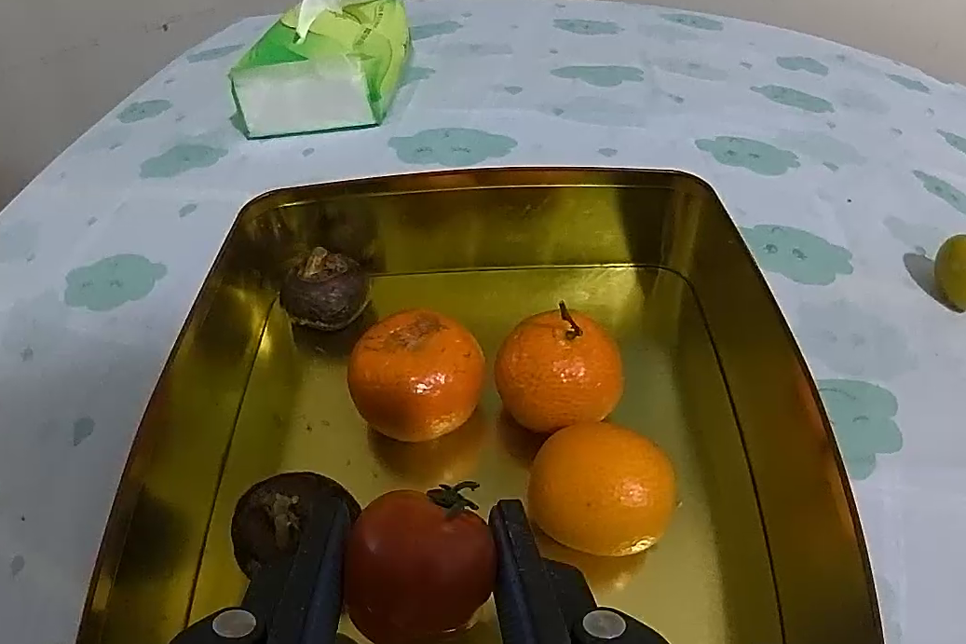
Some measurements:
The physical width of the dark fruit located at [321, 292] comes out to 3.3 cm.
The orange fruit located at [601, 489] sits 13.5 cm from the camera.
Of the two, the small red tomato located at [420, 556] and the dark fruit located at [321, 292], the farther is the dark fruit.
